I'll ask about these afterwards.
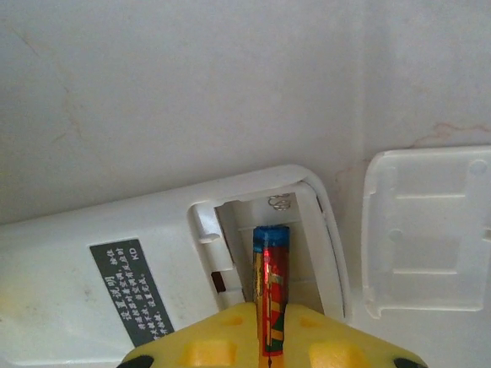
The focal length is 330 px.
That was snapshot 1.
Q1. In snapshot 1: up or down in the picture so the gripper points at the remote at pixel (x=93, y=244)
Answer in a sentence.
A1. Seen from the hand camera, aiming at the remote at pixel (x=93, y=244) calls for a shift up.

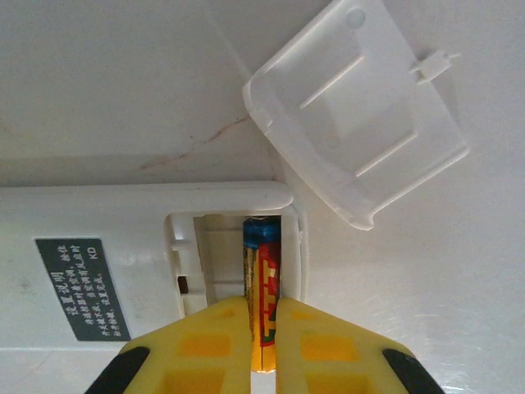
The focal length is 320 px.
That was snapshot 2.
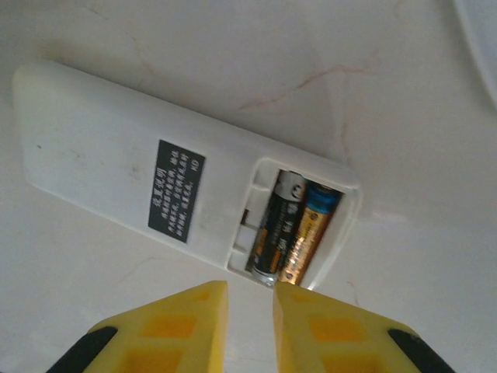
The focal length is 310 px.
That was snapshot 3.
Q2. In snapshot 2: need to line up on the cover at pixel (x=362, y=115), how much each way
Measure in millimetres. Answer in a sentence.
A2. For a straight-on approach to the cover at pixel (x=362, y=115), shift the end effector 23 mm to the right and 55 mm up.

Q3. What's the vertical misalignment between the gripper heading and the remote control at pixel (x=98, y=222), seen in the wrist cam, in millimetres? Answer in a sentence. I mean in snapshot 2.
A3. Relative to where the jaws point in the wrist view, the remote control at pixel (x=98, y=222) is 30 mm up.

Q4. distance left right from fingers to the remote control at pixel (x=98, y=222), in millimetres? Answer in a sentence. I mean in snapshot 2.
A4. Measured left/right from the fingertips, the remote control at pixel (x=98, y=222) sits 42 mm to the left.

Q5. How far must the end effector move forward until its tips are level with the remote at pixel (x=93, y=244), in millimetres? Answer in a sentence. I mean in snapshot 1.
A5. The forward distance from the fingertips along the approach axis to the remote at pixel (x=93, y=244) is 11 mm.

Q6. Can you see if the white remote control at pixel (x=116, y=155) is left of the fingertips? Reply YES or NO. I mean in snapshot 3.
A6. YES

